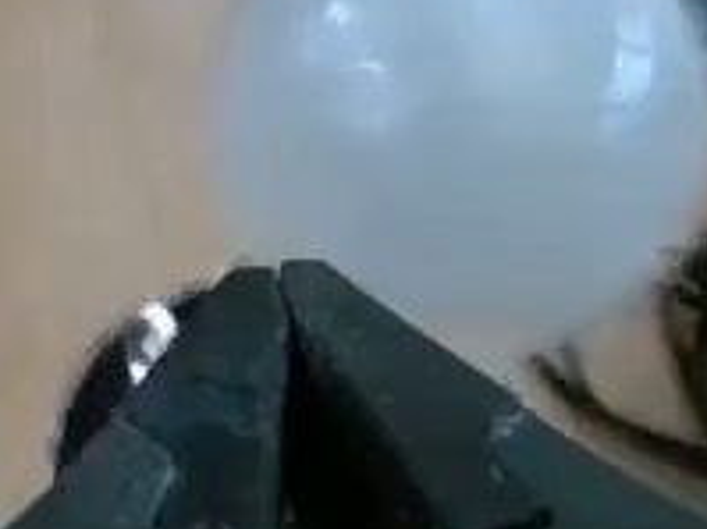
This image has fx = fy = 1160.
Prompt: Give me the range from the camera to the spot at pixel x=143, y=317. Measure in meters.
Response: about 0.256 m

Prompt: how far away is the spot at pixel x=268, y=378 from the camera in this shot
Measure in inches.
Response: about 3.2 in

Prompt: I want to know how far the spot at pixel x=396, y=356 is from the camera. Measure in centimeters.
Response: about 8.5 cm

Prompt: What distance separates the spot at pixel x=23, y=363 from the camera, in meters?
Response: about 0.243 m

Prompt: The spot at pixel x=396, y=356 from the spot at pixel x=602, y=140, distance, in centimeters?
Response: about 5.9 cm

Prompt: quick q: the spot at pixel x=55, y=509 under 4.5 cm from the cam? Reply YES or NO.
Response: NO

